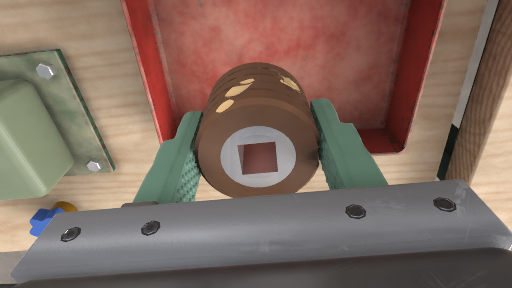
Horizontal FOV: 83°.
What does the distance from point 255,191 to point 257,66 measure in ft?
0.208

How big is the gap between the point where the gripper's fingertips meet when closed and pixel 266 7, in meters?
0.104

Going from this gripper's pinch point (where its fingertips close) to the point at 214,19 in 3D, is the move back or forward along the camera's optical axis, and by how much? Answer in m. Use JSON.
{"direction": "forward", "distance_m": 0.058}

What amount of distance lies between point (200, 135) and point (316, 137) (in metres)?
0.050

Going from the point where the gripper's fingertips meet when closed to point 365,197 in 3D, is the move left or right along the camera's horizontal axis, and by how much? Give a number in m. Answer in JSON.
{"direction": "right", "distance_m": 0.027}

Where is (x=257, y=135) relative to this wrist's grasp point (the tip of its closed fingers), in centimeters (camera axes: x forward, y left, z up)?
(-3.9, 0.0, -0.9)

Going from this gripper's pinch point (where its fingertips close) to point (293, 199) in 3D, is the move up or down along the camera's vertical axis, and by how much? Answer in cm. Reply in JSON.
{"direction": "down", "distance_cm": 2.7}

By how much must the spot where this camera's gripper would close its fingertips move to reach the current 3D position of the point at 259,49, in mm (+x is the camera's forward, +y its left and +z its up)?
(70, -2, 63)

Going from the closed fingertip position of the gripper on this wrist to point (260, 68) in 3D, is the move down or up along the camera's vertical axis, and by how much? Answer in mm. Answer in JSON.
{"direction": "up", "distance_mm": 25}

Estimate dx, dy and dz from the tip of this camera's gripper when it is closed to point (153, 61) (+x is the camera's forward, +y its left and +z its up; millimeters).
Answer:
(58, 79, 50)

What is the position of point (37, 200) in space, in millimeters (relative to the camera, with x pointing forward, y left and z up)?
(328, 246, -64)

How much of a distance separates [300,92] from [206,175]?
2.41 inches

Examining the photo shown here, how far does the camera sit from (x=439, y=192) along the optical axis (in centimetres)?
7.2

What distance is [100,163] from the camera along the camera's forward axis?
0.943ft

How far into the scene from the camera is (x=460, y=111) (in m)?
1.181

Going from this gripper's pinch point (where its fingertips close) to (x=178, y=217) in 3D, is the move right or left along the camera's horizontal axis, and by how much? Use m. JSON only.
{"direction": "left", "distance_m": 0.021}

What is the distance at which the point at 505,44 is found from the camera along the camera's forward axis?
220 millimetres

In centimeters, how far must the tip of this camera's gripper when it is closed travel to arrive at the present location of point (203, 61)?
10.3

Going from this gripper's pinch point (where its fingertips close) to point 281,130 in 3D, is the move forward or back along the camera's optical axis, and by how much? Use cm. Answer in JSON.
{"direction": "back", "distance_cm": 4.0}

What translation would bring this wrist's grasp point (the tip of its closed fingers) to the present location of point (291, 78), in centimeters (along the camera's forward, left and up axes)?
(-1.0, -1.8, 2.1)
